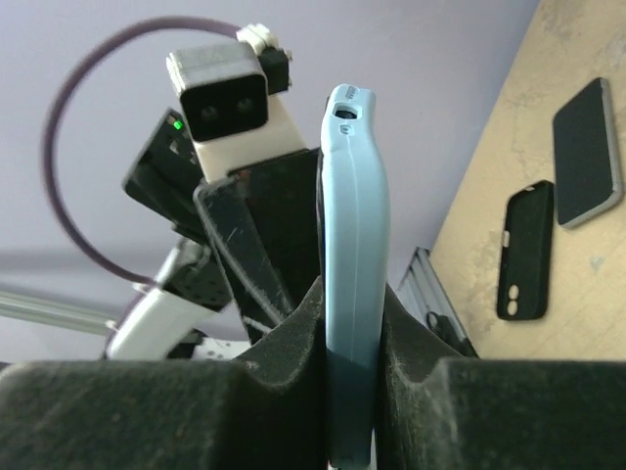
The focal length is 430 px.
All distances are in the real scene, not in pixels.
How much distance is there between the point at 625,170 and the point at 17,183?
82.8 centimetres

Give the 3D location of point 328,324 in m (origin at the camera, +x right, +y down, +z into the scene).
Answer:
(0.003, 0.019, 0.088)

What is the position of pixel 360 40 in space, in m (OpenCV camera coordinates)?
(0.070, -0.282, 0.615)

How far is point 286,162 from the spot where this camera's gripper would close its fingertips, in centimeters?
10.2

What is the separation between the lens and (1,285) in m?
0.806

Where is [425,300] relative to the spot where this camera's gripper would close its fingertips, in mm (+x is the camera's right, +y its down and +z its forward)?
(173, 89, 535)

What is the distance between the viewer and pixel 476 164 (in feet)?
2.054

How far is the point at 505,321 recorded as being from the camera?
456mm

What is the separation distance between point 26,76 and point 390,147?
53.7cm

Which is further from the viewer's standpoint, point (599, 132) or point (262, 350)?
point (599, 132)

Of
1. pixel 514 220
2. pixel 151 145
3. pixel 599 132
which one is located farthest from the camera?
pixel 514 220

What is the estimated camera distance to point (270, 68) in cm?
20.9

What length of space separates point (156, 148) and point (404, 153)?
478 millimetres

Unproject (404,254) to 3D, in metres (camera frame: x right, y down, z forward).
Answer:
(0.170, 0.035, 0.773)

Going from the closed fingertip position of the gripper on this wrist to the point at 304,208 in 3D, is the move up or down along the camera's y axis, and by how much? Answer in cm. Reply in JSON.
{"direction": "up", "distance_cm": 3.2}

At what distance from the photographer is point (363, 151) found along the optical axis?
0.088m

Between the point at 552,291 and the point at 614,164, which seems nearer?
the point at 614,164

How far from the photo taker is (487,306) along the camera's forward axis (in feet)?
1.643

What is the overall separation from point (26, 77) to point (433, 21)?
58.6 centimetres

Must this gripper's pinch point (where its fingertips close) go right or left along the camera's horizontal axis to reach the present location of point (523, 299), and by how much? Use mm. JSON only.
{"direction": "right", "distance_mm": 209}

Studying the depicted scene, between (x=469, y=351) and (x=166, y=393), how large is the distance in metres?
0.538

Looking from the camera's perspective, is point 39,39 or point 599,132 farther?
point 39,39

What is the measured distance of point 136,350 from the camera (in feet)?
1.499

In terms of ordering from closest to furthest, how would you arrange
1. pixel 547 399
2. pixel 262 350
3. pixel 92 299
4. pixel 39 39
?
pixel 547 399, pixel 262 350, pixel 39 39, pixel 92 299

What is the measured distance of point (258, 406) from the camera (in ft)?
0.151

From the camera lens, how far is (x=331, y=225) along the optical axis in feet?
0.273

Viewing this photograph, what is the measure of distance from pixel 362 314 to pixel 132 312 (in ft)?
1.337
